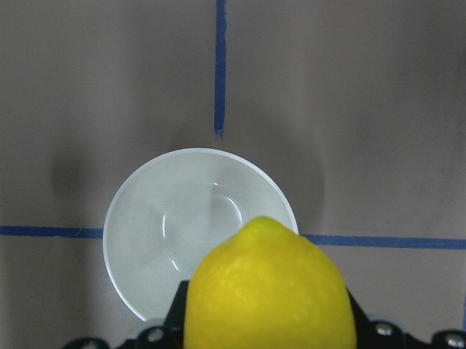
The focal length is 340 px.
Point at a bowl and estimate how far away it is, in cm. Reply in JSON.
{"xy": [188, 199], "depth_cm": 32.5}
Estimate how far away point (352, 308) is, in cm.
12.5
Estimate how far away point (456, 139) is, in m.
0.307
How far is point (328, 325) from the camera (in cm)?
12.6
